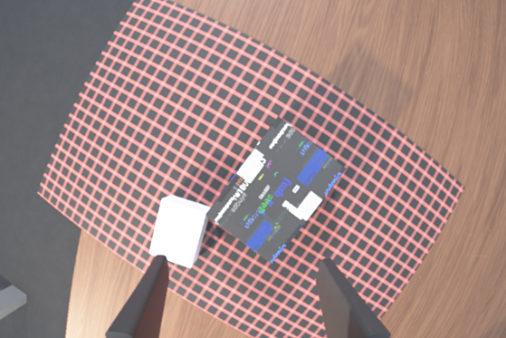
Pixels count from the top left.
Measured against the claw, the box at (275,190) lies right.
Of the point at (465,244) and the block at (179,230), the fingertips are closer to the block at (179,230).
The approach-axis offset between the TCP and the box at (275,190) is one hundred six millimetres.
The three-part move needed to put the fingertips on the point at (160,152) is eighty-one millimetres to the left, five millimetres up and one hundred seventy-six millimetres forward.
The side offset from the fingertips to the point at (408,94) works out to one hundred eighty-three millimetres to the right.
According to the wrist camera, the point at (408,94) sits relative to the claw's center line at seventy-eight millimetres up.
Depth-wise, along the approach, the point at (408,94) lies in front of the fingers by one hundred seventy-three millimetres.
